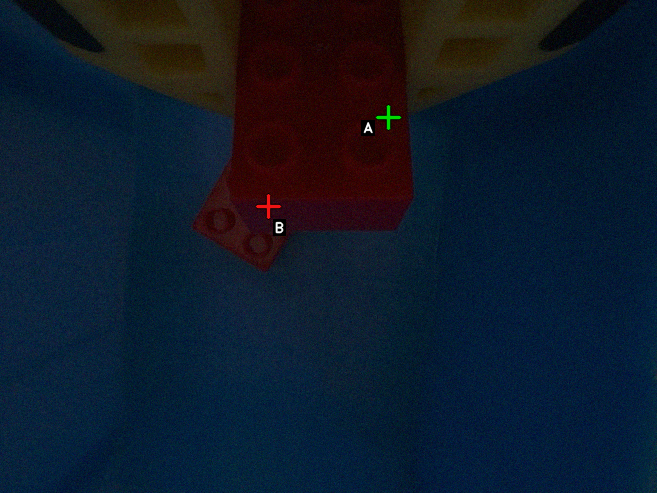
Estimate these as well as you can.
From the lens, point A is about 69mm away.
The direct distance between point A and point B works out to 26mm.
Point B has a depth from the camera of 70mm.
